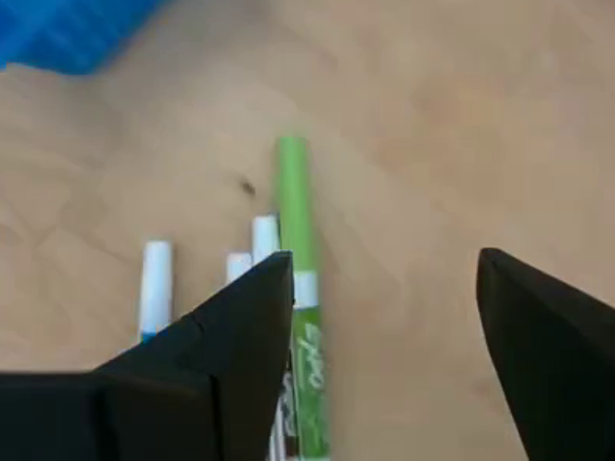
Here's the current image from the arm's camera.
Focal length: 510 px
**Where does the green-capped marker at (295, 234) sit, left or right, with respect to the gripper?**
left

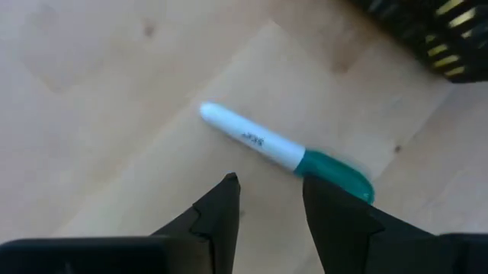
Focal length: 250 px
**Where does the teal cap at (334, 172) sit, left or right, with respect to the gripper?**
right

